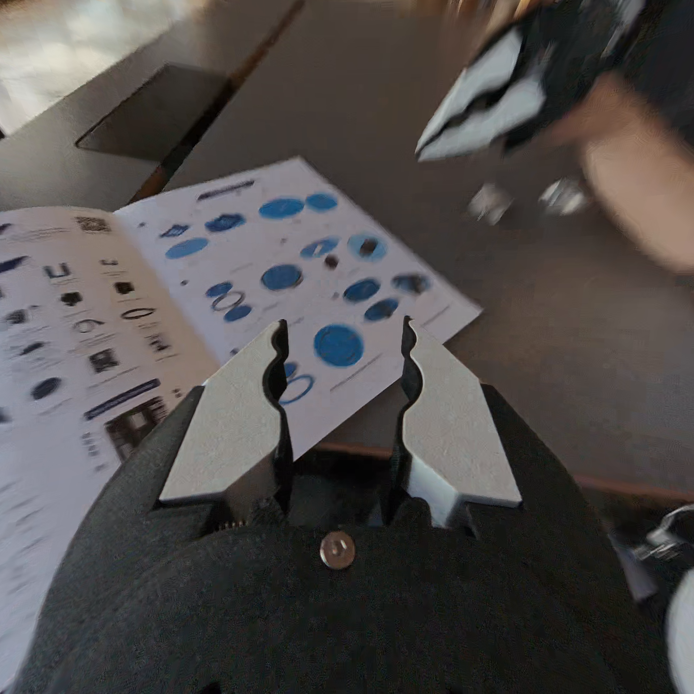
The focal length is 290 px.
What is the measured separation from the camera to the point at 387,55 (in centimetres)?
57.3

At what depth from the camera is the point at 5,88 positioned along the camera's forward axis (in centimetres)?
172.5

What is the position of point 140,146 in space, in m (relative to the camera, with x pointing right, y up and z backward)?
(-0.235, 0.228, -0.331)

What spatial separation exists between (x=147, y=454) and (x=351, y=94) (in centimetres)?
58.8

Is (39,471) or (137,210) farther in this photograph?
(137,210)

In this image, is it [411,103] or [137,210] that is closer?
[137,210]

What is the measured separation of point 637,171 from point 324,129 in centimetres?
36.7

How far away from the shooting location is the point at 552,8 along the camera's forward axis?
225 mm

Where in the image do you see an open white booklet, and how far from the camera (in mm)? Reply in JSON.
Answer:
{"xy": [262, 270], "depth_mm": 260}

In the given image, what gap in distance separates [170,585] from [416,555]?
40mm

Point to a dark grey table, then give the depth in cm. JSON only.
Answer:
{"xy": [544, 338], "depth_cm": 26.1}

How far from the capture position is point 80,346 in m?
0.195

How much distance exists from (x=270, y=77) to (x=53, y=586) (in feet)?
2.060

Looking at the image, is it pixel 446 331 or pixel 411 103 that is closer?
pixel 446 331

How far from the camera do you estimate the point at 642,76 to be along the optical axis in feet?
1.880

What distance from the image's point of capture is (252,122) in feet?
1.271

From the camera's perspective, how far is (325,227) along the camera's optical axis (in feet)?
0.982

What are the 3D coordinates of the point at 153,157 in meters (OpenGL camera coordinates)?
(-0.216, 0.212, -0.325)

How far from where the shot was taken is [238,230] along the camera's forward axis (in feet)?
0.922
